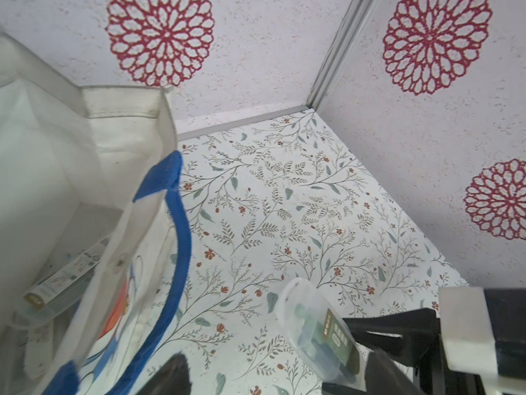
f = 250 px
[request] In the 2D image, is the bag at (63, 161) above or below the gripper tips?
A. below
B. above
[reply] B
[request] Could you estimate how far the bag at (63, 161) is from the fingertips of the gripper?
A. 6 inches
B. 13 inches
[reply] B
